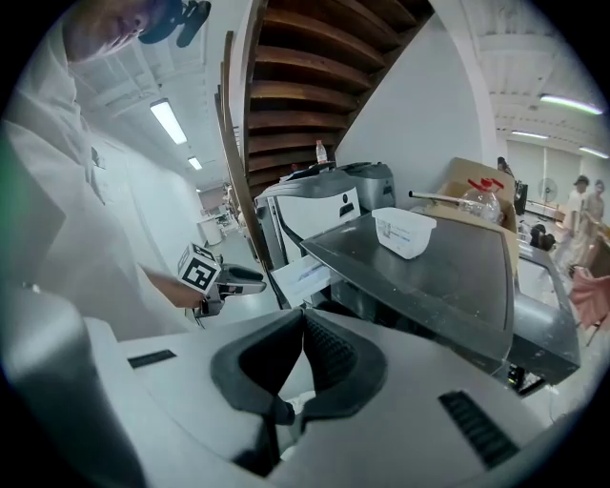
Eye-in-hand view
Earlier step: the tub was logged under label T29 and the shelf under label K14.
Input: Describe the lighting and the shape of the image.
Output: Brightly lit, circular fisheye view with dark corners.
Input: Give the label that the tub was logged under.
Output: The tub was logged under label T29.
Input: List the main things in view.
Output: In view are gripper jaws, a white plastic tub, a dark flat panel, a cardboard box, a wooden staircase, a cube with a black-and-white marker, and some people.
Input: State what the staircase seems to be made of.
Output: The staircase seems to be made of dark brown wood.
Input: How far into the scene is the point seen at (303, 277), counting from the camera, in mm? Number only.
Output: 432
